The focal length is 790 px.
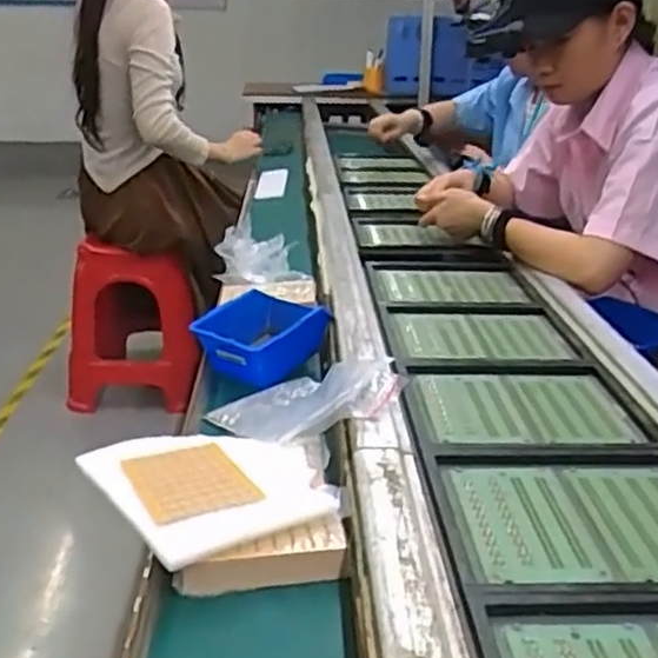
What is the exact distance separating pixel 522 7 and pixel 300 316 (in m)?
0.579

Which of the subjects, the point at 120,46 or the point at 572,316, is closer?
the point at 572,316

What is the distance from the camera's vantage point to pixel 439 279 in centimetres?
111.6

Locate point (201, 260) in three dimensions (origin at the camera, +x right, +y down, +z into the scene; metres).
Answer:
(-0.332, -0.178, 2.070)

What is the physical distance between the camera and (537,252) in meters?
1.113

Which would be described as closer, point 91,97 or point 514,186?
point 514,186

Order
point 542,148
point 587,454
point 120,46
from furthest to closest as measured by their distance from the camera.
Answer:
point 120,46 → point 542,148 → point 587,454

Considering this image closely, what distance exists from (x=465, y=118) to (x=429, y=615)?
168.6 cm

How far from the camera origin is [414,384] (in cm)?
76.8

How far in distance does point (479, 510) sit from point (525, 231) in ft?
1.996

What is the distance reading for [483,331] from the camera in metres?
0.933

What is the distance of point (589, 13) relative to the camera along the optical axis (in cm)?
103.5

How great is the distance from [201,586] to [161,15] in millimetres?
1546

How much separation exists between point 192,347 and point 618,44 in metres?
1.300

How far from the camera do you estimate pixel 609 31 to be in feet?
3.535

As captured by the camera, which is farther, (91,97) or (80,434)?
(80,434)

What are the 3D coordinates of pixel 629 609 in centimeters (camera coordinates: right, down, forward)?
(18.6, 17.4, 49.0)

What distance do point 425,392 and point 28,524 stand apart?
1.476m

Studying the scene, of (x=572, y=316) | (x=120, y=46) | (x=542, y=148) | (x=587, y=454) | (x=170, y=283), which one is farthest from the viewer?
(x=170, y=283)

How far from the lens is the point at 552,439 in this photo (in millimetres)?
681

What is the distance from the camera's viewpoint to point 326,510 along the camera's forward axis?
619 mm

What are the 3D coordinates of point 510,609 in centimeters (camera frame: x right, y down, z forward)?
(11.2, 17.2, 48.7)

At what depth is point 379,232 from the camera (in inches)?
51.17
